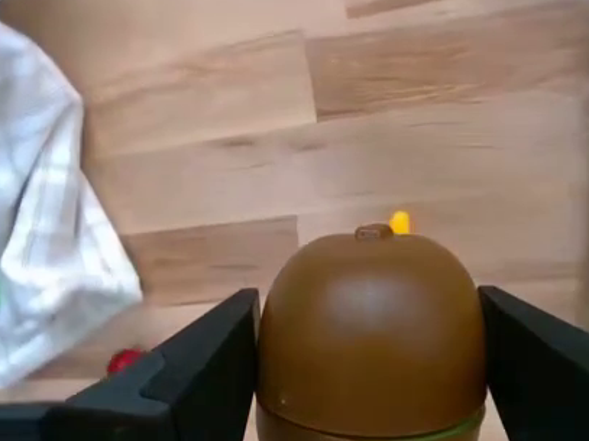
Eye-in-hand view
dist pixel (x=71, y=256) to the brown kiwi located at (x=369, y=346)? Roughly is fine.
About 9 inches
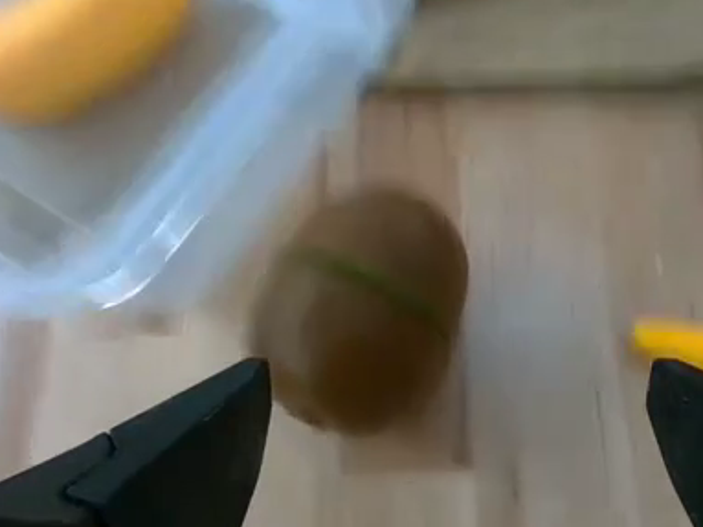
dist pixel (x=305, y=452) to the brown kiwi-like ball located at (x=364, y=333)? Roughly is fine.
About 2 inches
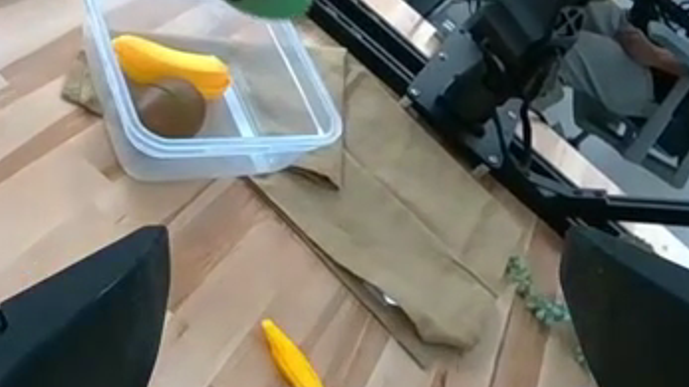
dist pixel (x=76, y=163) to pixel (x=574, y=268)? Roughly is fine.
About 15 inches
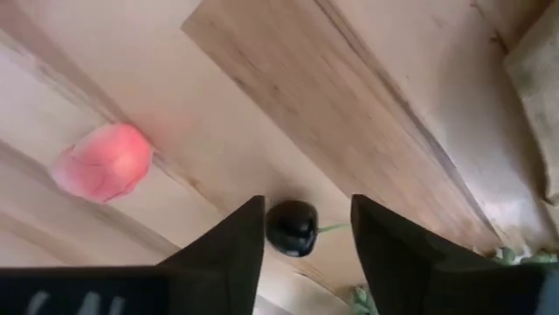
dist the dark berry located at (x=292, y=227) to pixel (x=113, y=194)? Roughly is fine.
About 3 inches
